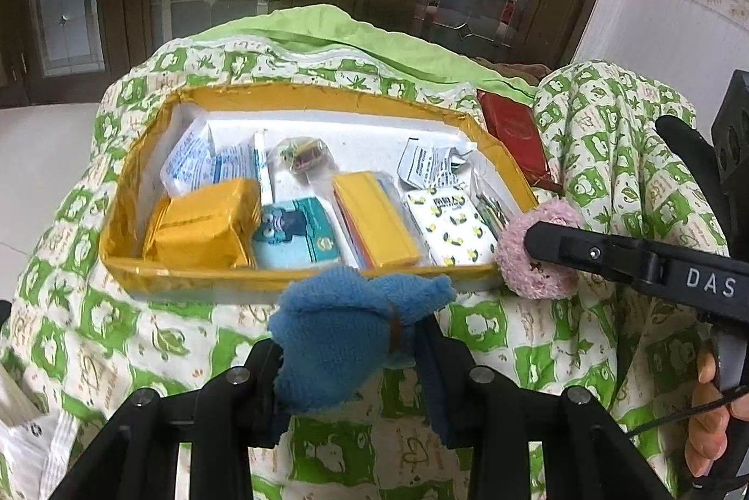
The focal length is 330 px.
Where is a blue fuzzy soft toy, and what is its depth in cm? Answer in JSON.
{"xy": [339, 325], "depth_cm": 8.9}
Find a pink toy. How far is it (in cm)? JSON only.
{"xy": [533, 280], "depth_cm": 15.4}
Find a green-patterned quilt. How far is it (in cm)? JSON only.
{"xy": [360, 480], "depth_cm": 13.1}
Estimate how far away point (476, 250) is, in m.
0.22
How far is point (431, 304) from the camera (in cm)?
10.6
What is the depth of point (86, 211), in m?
0.19
